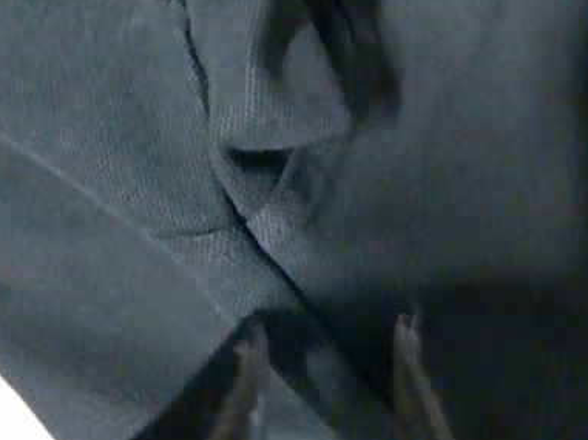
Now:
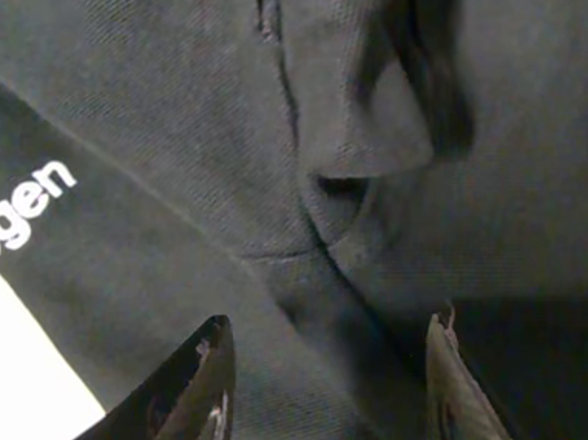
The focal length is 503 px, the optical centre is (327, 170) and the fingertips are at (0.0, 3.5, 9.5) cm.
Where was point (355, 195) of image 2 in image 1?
[274, 167]
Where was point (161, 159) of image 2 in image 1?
[64, 138]
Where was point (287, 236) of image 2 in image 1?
[202, 213]
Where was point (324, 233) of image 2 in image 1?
[242, 208]
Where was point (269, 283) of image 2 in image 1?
[186, 263]
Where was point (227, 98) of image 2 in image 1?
[134, 69]
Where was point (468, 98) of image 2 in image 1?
[393, 63]
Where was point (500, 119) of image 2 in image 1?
[426, 85]
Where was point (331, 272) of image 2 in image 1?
[250, 248]
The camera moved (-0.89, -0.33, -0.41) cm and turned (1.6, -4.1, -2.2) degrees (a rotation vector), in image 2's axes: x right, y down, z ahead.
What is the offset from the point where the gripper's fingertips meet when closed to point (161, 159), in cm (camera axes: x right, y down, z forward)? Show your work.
In image 1: (64, 138)
Lens distortion: small
Corrected for the turn = (64, 138) rotated by (-1.6, 4.1, 2.2) degrees = (110, 144)
Parallax in x = 110 - 161 = -51 px
Pixels from centre = 110 - 327 = -217 px
Depth = (focal length * move right - pixels from centre * move ahead) / parallax = (503 * (-0.89) - (-217) * (-0.41)) / (-51) = (-447.67 - 88.97) / (-51) = -536.64 / (-51) = 10.5 cm
Right of the camera = (x - centre x) * depth / focal length = (161 - 327) * 10.5 / 503 = -3.5 cm
Down from the camera = (y - centre y) * depth / focal length = (159 - 170) * 10.5 / 503 = -0.2 cm
Offset = (right, down, depth) - fingertips = (-3.5, -0.2, 10.5) - (0.0, 3.5, 9.5) = (-3.5, -3.7, 1.0) cm
If I closed now, would that point be between the fingertips? no
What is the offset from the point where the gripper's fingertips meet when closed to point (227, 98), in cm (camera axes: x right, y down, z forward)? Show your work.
In image 1: (134, 69)
Lens distortion: small
Corrected for the turn = (134, 69) rotated by (-1.6, 4.1, 2.2) degrees = (179, 79)
Parallax in x = 179 - 227 = -48 px
Pixels from centre = 179 - 327 = -148 px
Depth = (focal length * move right - pixels from centre * move ahead) / parallax = (503 * (-0.89) - (-148) * (-0.41)) / (-48) = (-447.67 - 60.68) / (-48) = -508.35 / (-48) = 10.6 cm
Right of the camera = (x - centre x) * depth / focal length = (227 - 327) * 10.6 / 503 = -2.1 cm
Down from the camera = (y - centre y) * depth / focal length = (98 - 170) * 10.6 / 503 = -1.5 cm
Offset = (right, down, depth) - fingertips = (-2.1, -1.5, 10.6) - (0.0, 3.5, 9.5) = (-2.1, -5.0, 1.1) cm
If I closed now, would that point be between the fingertips? no
